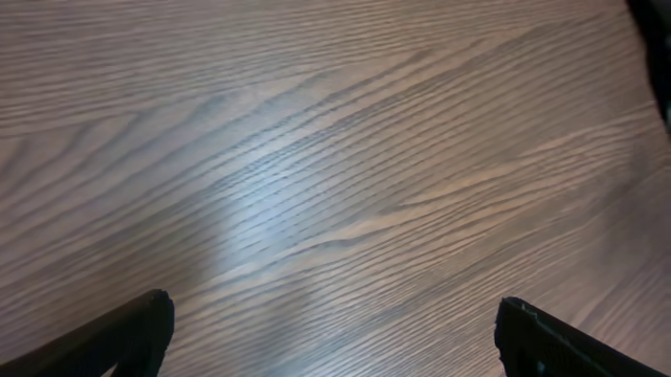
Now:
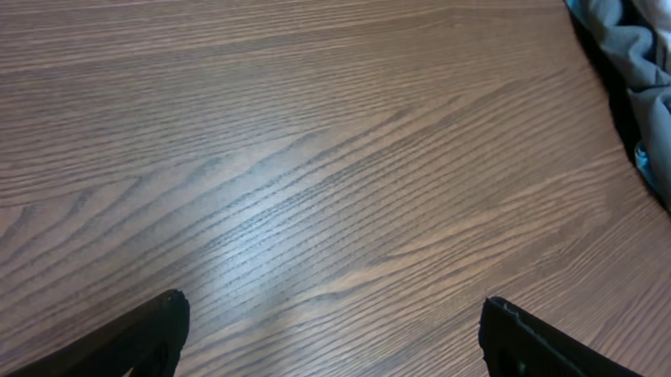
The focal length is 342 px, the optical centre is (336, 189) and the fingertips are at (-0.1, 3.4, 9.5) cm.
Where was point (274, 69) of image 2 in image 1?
[284, 1]
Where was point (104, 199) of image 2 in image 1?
[104, 134]
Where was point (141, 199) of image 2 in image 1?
[142, 136]
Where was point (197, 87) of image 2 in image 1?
[200, 17]
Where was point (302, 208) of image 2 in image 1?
[311, 152]
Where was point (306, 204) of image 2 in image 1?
[316, 148]
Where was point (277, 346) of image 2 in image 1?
[284, 290]
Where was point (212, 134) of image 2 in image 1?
[216, 70]
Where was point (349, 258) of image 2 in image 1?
[360, 205]
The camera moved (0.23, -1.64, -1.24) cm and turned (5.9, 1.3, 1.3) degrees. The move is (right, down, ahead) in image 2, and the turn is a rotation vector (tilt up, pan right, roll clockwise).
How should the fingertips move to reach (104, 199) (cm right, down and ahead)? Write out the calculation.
Match in image 1: (104, 134)
Lens distortion: small
With the camera's turn undone = (104, 134) rotated by (-5.9, -1.3, -1.3) degrees = (94, 174)
Shift in y = 174 - 199 = -25 px
Pixels from centre = 174 - 189 = -15 px
Depth = (focal length * move down - pixels from centre * move ahead) / shift = (342 * (-1.64) - (-15) * (-1.24)) / (-25) = (-560.88 - 18.6) / (-25) = -579.48 / (-25) = 23.2 cm
Right of the camera ~ -16.0 cm
Down from the camera ~ 0.7 cm
Offset = (right, down, depth) - fingertips = (-16.0, 0.7, 23.2) - (-0.1, 3.4, 9.5) = (-15.9, -2.7, 13.7) cm
Between the fingers? no
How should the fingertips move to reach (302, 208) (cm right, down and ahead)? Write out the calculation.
Match in image 1: (311, 152)
Lens distortion: small
With the camera's turn undone = (311, 152) rotated by (-5.9, -1.3, -1.3) degrees = (303, 188)
Shift in y = 188 - 208 = -20 px
Pixels from centre = 188 - 189 = -1 px
Depth = (focal length * move down - pixels from centre * move ahead) / shift = (342 * (-1.64) - (-1) * (-1.24)) / (-20) = (-560.88 - 1.24) / (-20) = -562.12 / (-20) = 28.1 cm
Right of the camera = (x - centre x) * depth / focal length = (302 - 336) * 28.1 / 342 = -2.8 cm
Down from the camera = (y - centre y) * depth / focal length = (208 - 189) * 28.1 / 342 = 1.6 cm
Offset = (right, down, depth) - fingertips = (-2.8, 1.6, 28.1) - (-0.1, 3.4, 9.5) = (-2.7, -1.8, 18.6) cm
Between the fingers? no
